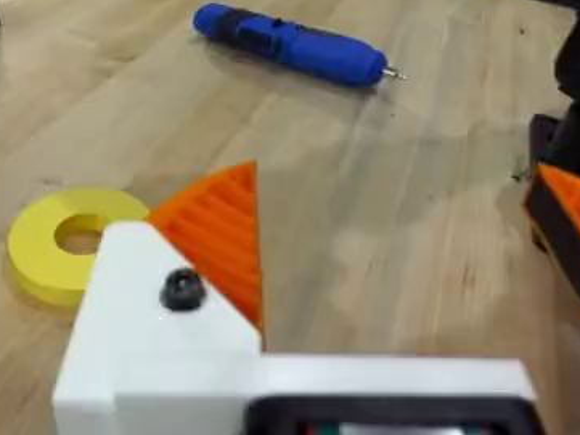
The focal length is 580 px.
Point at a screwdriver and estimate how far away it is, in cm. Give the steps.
Pixel: (286, 42)
Edge pixels: (193, 15), (396, 76)
Size in pixels = √((396 - 193)² + (76 - 15)²) = 212 px
Physical size ≈ 22.7 cm
Depth = focal length × physical size / size in pixels = 580 × 22.7 / 212 = 62.1 cm
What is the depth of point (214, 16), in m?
0.617
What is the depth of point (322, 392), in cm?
9.8
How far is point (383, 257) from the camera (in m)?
0.402
